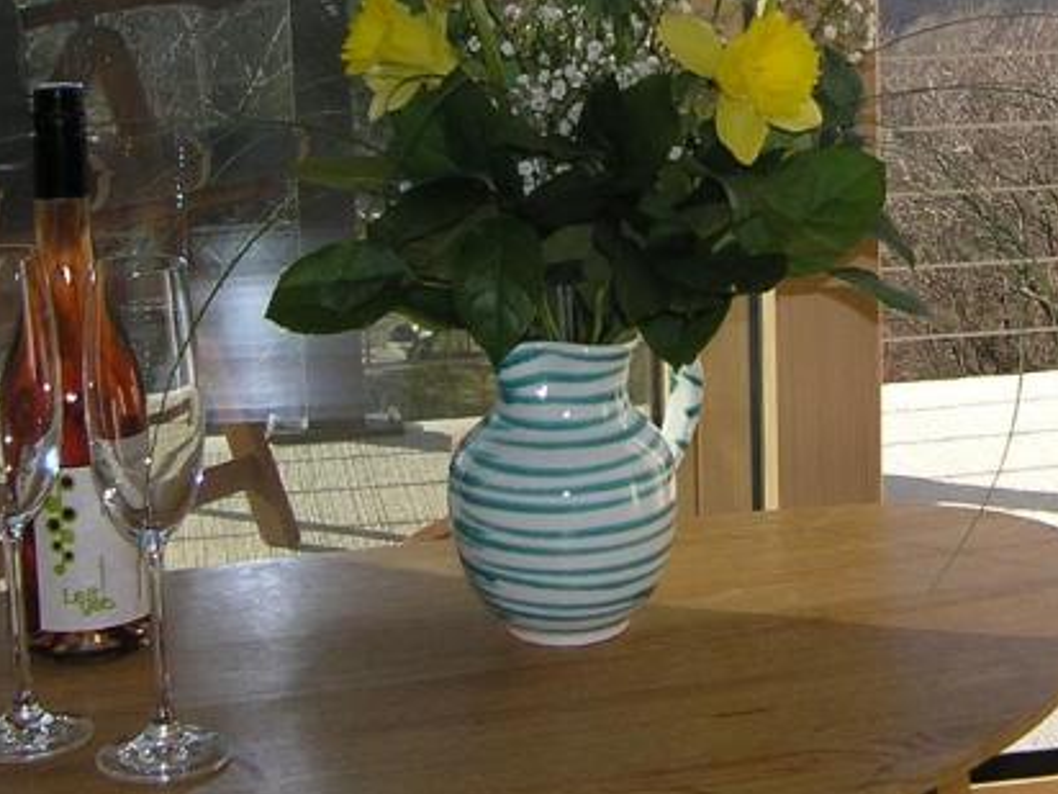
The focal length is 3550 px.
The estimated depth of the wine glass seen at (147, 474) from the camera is 1.8 m.
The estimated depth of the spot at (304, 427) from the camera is 2.4 m.
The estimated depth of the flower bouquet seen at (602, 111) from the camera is 1.9 m.
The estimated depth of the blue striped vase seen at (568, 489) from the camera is 1.9 m.
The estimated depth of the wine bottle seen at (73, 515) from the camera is 1.9 m.
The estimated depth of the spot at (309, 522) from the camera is 2.4 m.
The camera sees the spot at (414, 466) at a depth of 2.5 m.
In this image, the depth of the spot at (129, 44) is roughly 2.4 m.
